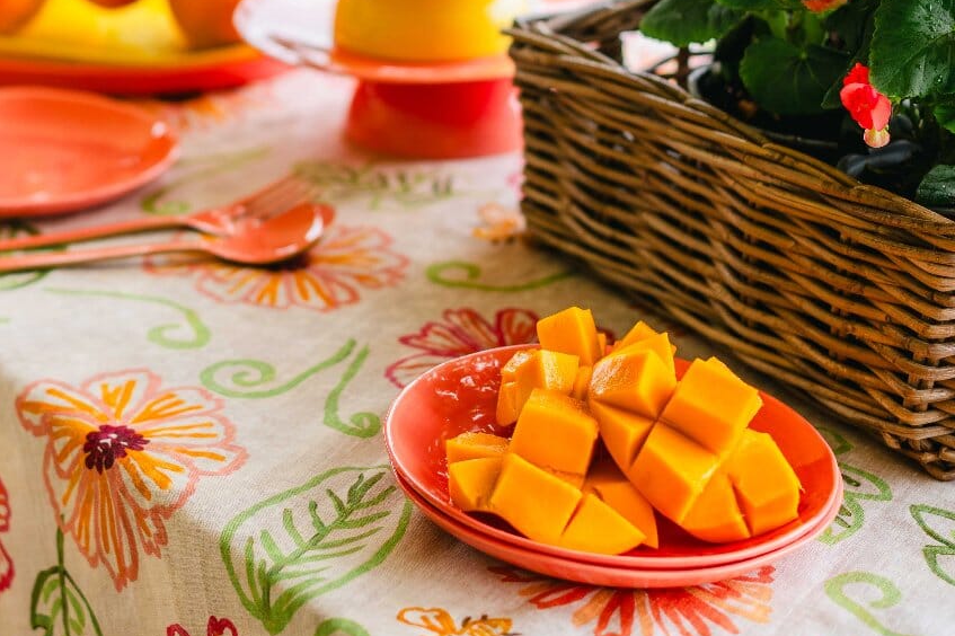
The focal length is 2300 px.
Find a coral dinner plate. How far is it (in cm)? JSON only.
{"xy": [637, 568], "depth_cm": 94.1}
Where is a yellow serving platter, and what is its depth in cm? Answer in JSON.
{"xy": [50, 32], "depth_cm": 147.5}
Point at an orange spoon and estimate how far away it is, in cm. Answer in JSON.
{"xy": [222, 247], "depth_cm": 122.4}
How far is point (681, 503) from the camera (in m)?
0.946
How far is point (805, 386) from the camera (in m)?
1.060
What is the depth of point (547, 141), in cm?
119.6
